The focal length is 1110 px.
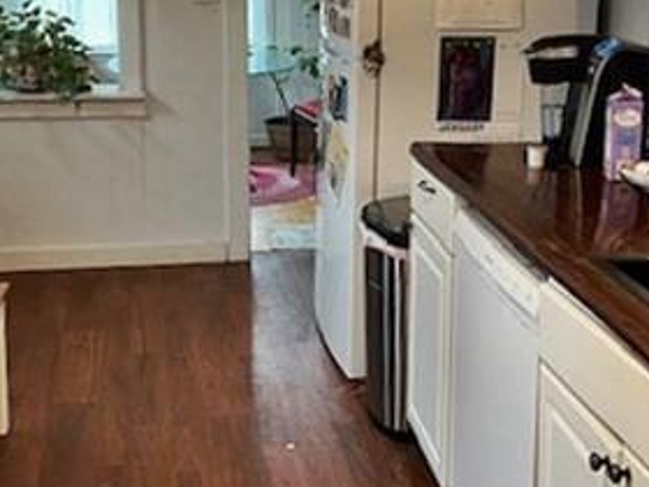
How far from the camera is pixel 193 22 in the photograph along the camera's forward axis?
188 inches

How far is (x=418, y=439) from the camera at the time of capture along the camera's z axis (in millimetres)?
3180

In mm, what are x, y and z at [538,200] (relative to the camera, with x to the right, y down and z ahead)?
(478, -98, 2488)

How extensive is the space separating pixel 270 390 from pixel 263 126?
3776mm

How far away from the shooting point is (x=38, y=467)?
3194 millimetres

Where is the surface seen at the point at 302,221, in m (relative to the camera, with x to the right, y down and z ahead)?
(-0.12, -0.12, 5.79)

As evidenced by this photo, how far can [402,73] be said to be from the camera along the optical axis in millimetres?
3375

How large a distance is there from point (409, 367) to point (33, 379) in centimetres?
136

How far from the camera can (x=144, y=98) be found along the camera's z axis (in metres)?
4.83

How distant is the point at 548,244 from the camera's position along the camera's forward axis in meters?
2.12

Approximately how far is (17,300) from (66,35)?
1.19 m

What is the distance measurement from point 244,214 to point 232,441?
1.83 m

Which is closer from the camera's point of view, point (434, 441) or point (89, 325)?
point (434, 441)

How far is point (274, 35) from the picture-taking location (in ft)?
23.4

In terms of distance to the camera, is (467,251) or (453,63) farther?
(453,63)

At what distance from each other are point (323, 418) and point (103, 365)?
2.90 ft

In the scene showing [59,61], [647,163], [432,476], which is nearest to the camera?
[647,163]

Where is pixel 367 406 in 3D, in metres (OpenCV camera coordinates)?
(0.13, 0.51, 3.53)

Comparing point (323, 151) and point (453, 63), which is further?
point (323, 151)

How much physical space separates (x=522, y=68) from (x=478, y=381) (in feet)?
4.11

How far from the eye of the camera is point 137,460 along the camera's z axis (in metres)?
3.24

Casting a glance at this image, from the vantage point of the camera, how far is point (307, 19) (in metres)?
7.13

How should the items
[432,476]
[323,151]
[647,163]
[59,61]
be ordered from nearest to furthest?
[647,163] → [432,476] → [323,151] → [59,61]
